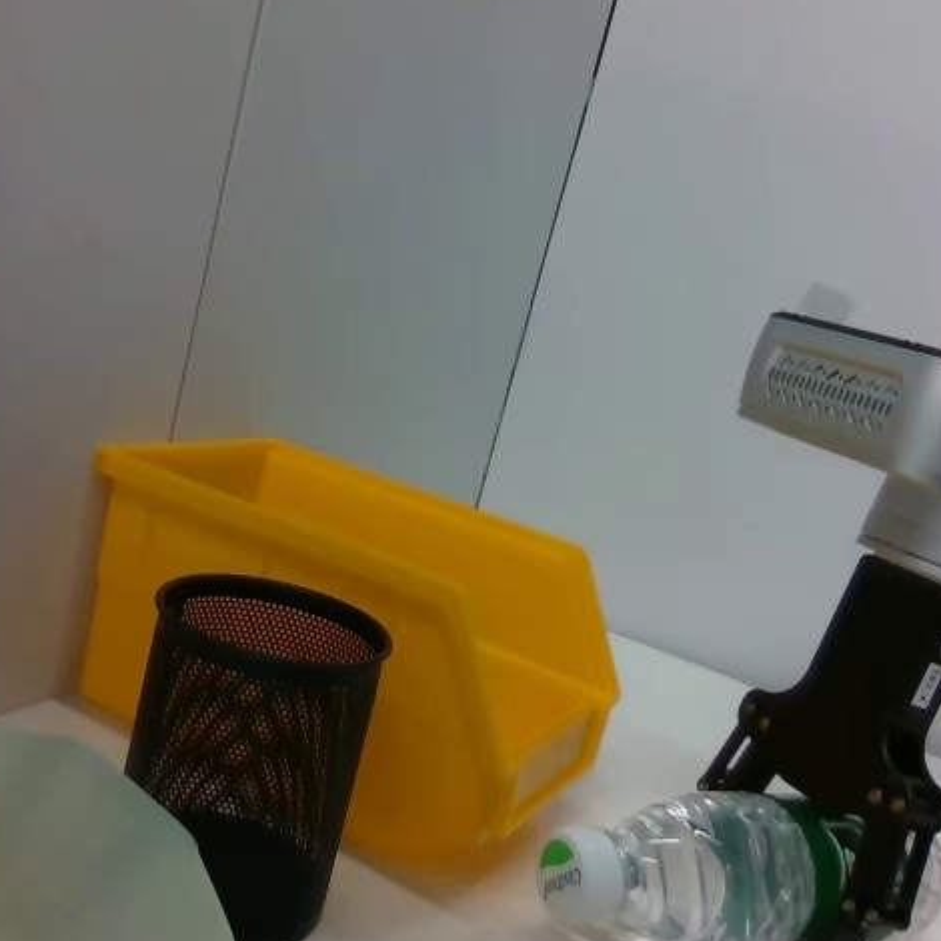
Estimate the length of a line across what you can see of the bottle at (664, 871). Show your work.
True span ≈ 12.2 cm
Edge pixels: (539, 871), (845, 871)
Span in pixels = 845 - 539 = 306 px
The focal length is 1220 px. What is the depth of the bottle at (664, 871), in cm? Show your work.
Depth = focal length * true span / span in pixels = 1220 * 12.2 / 306 = 48.6 cm
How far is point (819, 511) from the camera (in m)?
0.839
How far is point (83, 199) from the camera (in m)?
0.480
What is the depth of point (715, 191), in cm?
85.3
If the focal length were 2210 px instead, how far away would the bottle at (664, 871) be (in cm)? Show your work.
Depth = focal length * true span / span in pixels = 2210 * 12.2 / 306 = 88.1 cm
